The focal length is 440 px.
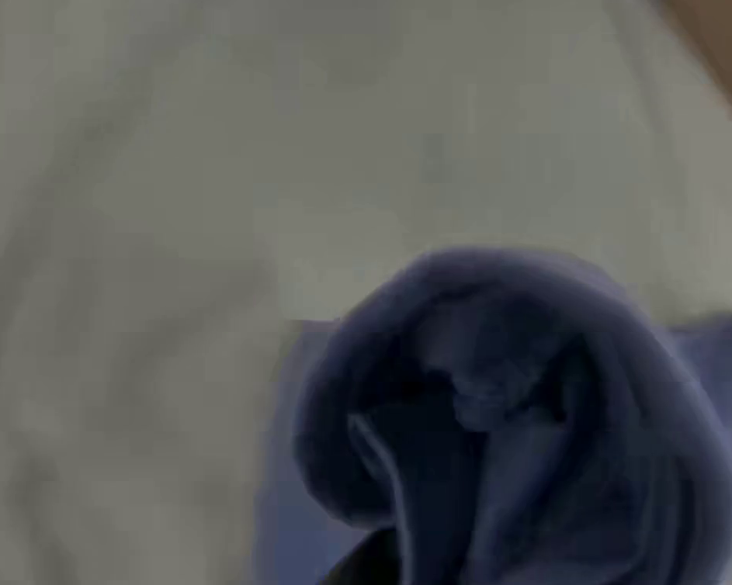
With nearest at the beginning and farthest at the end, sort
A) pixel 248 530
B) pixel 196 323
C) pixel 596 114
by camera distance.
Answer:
pixel 248 530 < pixel 196 323 < pixel 596 114

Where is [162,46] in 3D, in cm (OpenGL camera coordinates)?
(-15.5, 16.5, -26.8)

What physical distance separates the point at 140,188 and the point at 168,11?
0.587 ft

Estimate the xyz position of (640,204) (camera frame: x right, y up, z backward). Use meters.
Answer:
(0.245, 0.082, -0.340)

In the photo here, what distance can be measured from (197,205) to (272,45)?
0.152m

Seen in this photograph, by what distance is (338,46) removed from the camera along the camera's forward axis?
0.314 m

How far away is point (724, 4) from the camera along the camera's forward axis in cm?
62.1

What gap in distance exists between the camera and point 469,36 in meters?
0.382

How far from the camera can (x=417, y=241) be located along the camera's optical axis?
250mm

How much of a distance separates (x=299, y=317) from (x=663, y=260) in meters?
0.303

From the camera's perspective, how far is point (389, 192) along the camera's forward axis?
260 mm

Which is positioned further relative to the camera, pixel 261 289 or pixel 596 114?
pixel 596 114

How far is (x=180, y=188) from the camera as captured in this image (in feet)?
0.735

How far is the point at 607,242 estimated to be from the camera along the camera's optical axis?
300 millimetres

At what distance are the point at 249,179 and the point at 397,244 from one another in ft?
0.296

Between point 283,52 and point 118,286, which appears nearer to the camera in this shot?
point 118,286

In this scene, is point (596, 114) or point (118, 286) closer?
point (118, 286)

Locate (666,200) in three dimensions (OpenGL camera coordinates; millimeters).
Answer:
(294, 95, -362)

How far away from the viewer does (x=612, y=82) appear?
1.472 feet

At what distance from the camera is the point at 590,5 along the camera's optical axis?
59.1 centimetres

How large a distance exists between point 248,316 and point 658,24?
43.18 inches

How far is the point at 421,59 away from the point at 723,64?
2.695ft

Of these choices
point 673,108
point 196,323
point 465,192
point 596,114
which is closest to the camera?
point 196,323
